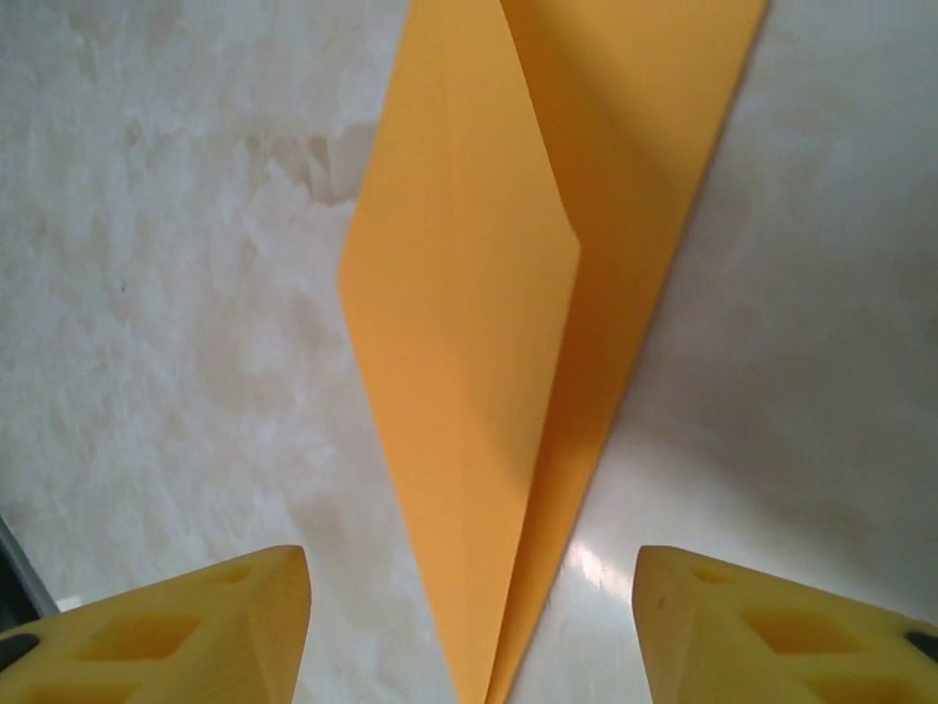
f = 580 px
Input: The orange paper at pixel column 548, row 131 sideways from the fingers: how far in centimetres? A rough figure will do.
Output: 2 cm to the right
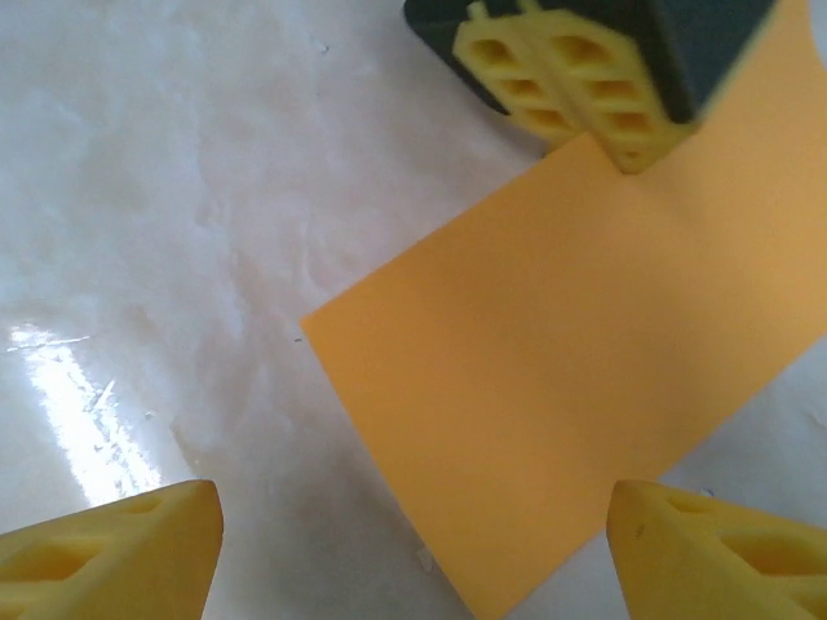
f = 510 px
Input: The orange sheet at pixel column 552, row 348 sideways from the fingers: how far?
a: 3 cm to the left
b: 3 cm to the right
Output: b: 3 cm to the right
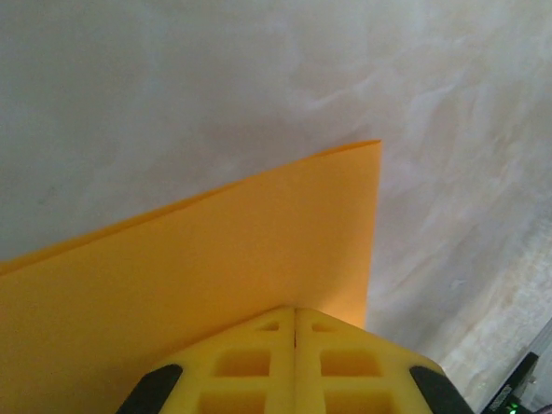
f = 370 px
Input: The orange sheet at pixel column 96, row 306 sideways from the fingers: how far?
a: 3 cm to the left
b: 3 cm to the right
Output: a: 3 cm to the left
